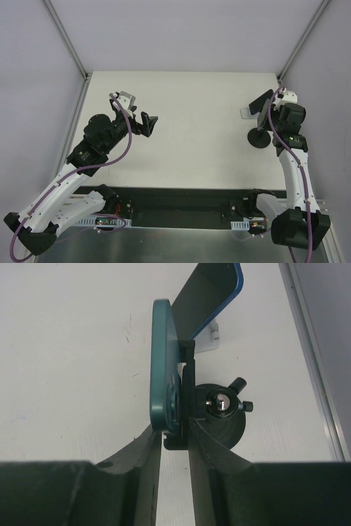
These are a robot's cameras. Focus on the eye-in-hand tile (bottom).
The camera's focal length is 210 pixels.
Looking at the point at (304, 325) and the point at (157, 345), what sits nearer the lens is the point at (157, 345).
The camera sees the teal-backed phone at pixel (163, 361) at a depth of 10.2 cm.
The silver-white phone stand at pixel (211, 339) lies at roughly 36.4 cm from the camera.
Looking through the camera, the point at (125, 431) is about 34.9 cm away.
